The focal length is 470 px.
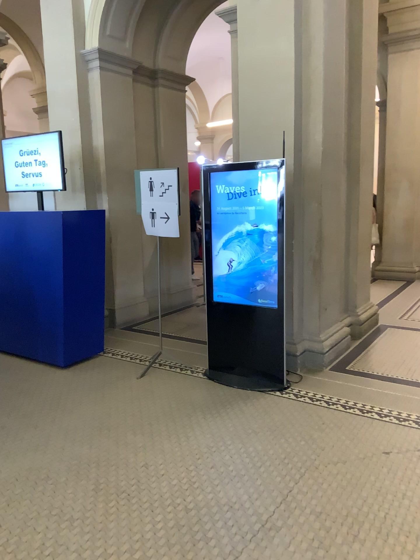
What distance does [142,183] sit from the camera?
4.05m

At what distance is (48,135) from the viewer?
437 cm

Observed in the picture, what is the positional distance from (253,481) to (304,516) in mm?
367

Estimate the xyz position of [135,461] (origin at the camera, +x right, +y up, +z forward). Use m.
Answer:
(-0.45, -1.09, 2.77)

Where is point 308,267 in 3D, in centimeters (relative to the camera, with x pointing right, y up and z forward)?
(86, 10, 412)

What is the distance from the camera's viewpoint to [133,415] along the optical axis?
11.0 ft

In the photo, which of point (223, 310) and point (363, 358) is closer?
point (223, 310)

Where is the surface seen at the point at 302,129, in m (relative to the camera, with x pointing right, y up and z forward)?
(0.77, 1.26, 3.93)

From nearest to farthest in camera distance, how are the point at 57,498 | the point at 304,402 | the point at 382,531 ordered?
the point at 382,531
the point at 57,498
the point at 304,402

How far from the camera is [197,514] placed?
2.29 m

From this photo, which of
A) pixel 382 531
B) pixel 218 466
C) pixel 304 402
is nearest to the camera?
pixel 382 531

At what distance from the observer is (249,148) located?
418 centimetres

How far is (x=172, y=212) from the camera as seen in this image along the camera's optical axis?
13.5ft

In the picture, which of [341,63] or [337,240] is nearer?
[341,63]

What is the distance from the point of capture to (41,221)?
13.7 ft

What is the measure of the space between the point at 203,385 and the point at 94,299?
141 centimetres

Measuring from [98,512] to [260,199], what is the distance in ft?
8.01

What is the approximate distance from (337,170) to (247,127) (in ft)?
3.15

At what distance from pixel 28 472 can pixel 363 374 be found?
2.74 meters

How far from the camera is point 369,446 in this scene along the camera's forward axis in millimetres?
2873

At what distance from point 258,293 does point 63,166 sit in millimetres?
2265

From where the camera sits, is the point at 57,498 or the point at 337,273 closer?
the point at 57,498

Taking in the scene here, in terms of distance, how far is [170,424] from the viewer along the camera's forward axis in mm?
3221
